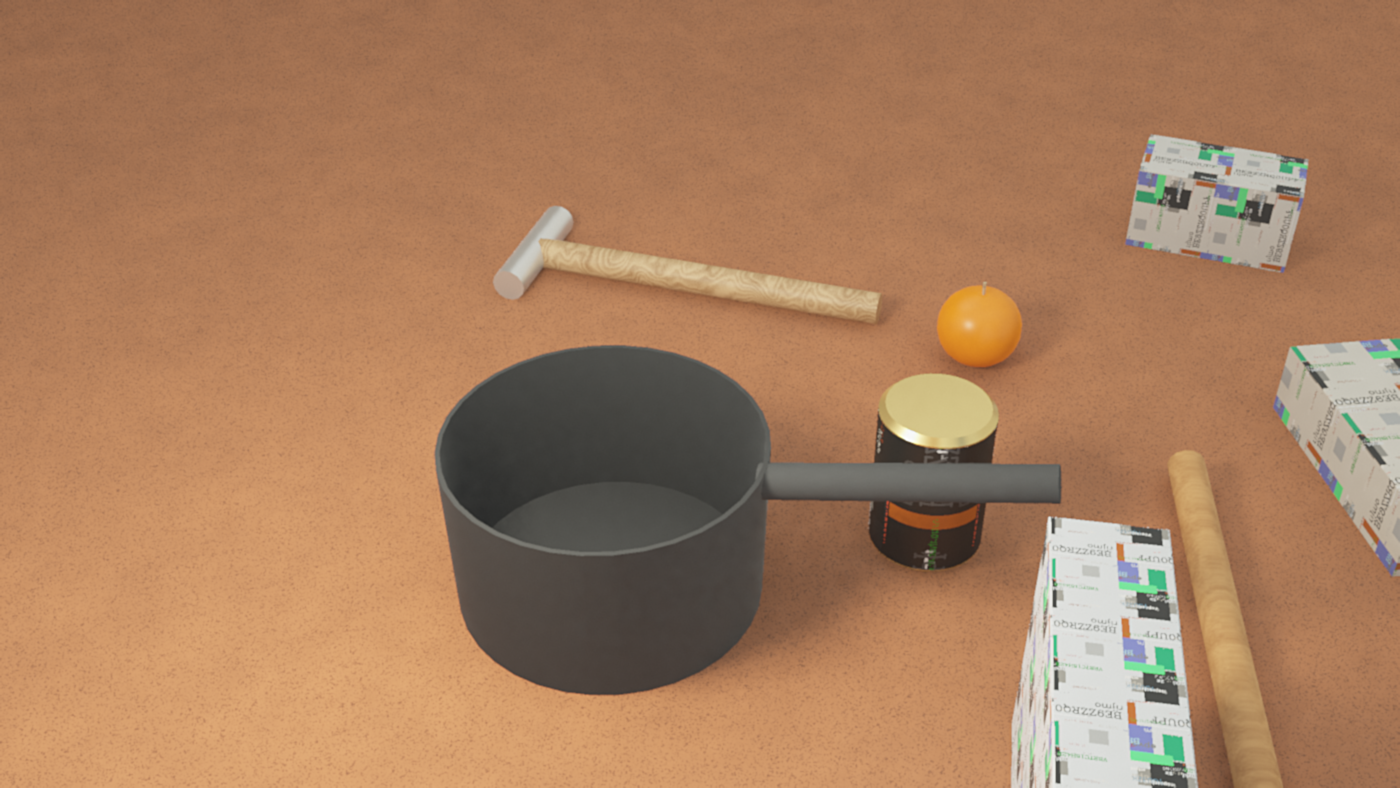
I'd like to know the distance between the hammer at column 672, row 275 and the box at column 1217, row 202. About 45.3 cm.
Say the depth of the box at column 1217, row 202. Maybe 124.7 cm.
What's the length of the vector from the pot at column 633, row 486 to the can at column 932, row 435? 22.8 cm
Find the distance between the spot at column 578, row 377 and the spot at column 584, row 223. roughly 37.0 cm
